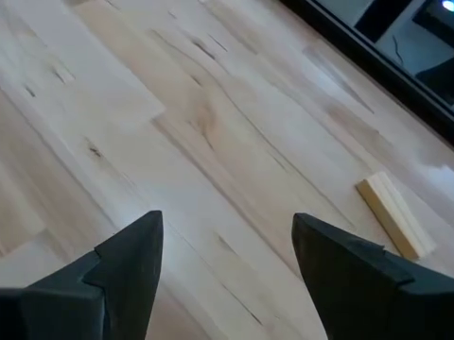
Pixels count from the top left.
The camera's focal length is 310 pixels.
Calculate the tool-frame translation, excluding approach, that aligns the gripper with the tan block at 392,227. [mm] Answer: Go 147 mm right and 79 mm down.
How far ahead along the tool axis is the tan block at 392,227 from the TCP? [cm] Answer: 12.9 cm from the fingertips.
